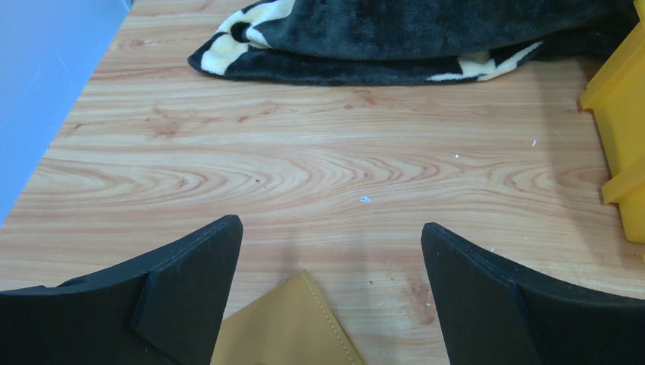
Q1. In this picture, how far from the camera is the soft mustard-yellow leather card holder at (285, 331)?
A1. about 18.7 centimetres

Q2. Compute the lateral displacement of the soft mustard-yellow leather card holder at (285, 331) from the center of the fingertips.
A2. left: 2.3 centimetres

